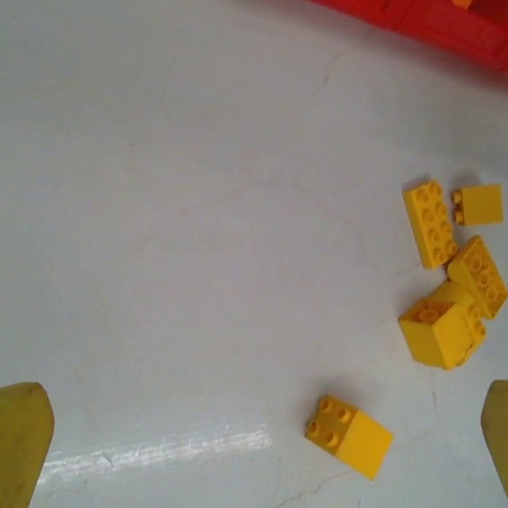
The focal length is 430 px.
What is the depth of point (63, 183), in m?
0.212
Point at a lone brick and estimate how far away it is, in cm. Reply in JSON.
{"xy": [348, 435], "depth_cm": 25.7}
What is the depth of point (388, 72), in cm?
32.4
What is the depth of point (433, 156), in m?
0.347
